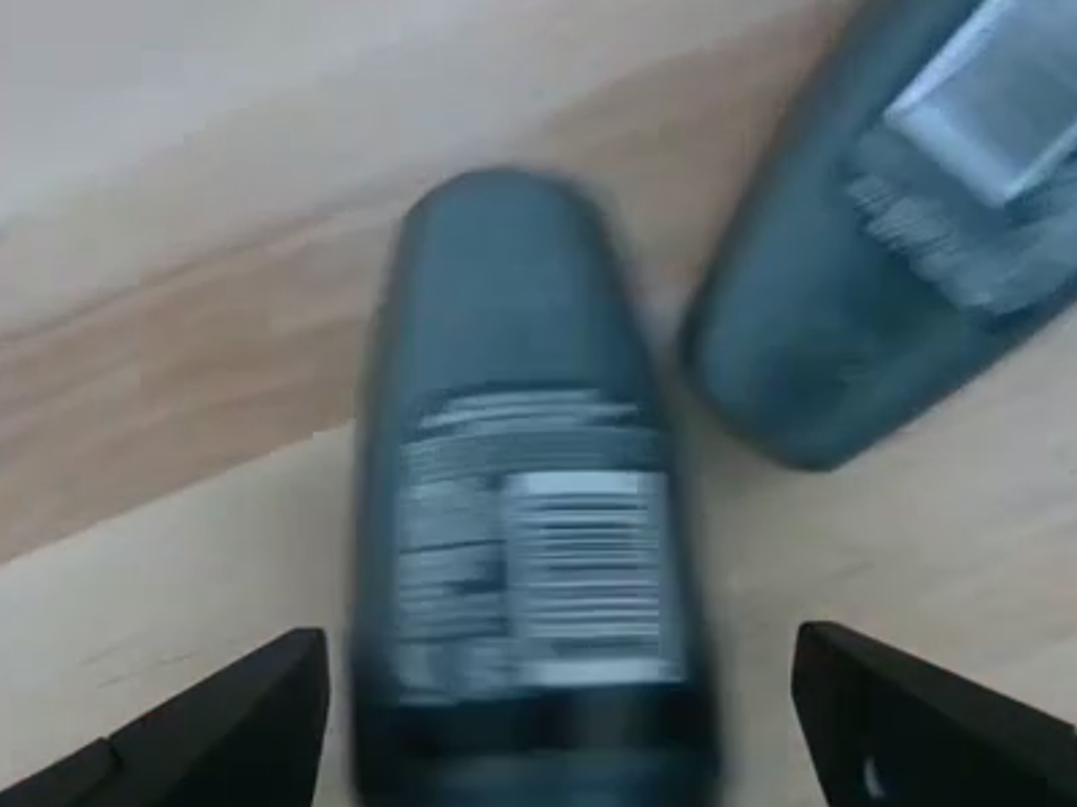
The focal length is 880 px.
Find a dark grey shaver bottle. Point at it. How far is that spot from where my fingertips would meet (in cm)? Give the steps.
Where the fingertips would meet: pixel (572, 647), depth ≈ 11.0 cm
Dark grey shaver bottle: pixel (530, 670), depth ≈ 8.9 cm
Ahead = object depth - fingertip depth = 8.9 - 11.0 = -2.1 cm
Right of the fingertips ≈ -0.6 cm
Down from the fingertips ≈ -0.1 cm
Total distance = sqrt(ahead^2 + right^2 + down^2) = sqrt((-2.1)^2 + (-0.6)^2 + (-0.1)^2) = 2.2 cm
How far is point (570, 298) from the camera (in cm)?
9.9
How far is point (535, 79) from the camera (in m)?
0.115
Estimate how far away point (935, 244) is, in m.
0.089
